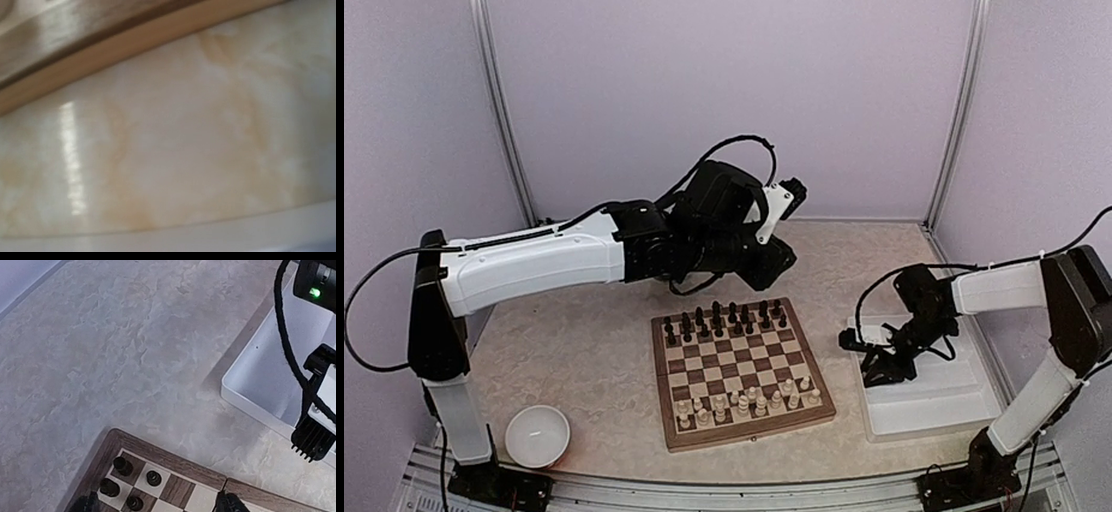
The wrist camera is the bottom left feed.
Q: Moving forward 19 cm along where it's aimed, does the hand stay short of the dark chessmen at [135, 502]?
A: no
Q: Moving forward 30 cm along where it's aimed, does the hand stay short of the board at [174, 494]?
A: no
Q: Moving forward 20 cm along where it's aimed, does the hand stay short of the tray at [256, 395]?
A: yes
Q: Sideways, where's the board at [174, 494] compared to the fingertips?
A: right 2.2 cm
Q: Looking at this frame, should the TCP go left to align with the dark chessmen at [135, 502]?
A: yes
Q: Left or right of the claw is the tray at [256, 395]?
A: right
